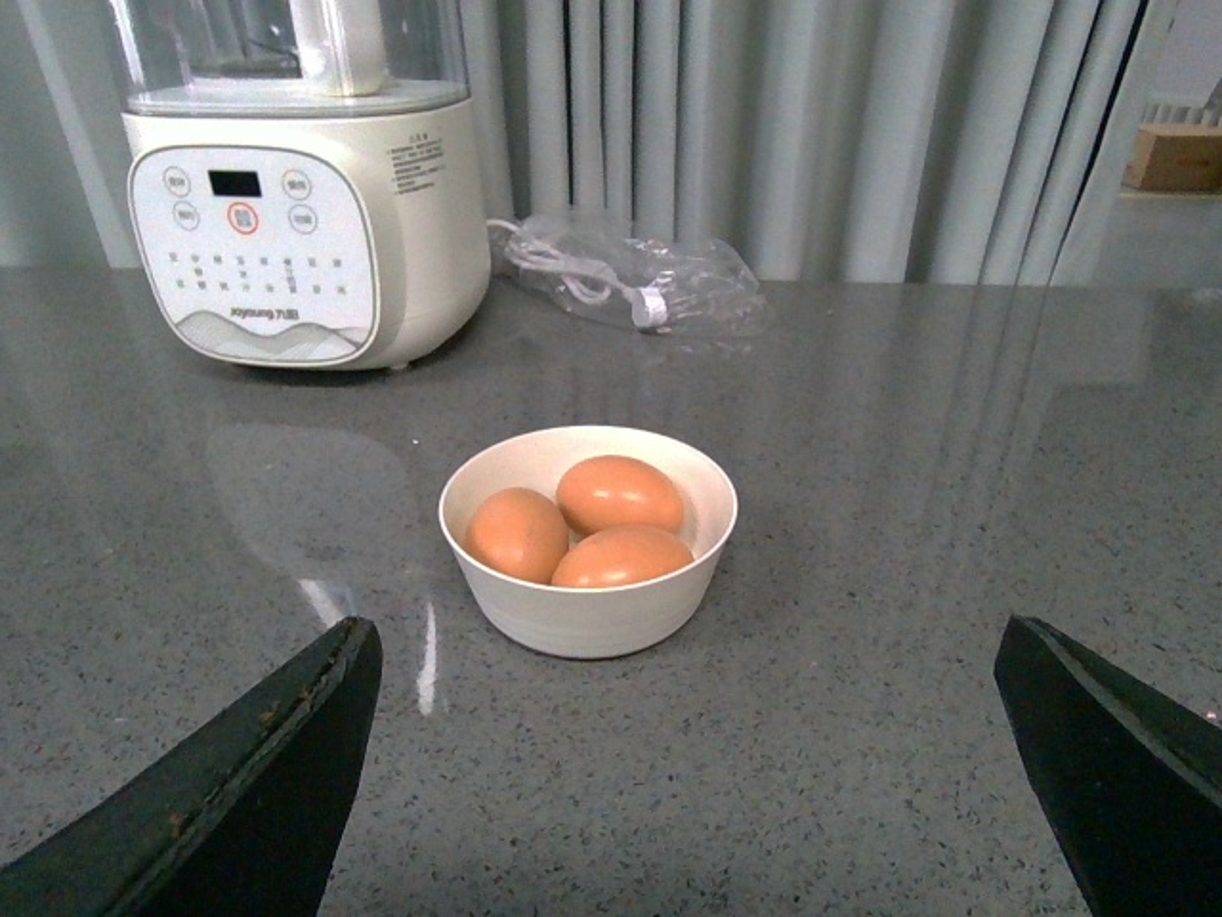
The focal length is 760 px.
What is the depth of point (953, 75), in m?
0.63
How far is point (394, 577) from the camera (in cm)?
33.3
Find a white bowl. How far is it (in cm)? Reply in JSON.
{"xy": [548, 619], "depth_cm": 26.9}
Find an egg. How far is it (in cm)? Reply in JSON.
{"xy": [621, 554], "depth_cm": 27.5}
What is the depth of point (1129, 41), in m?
0.59
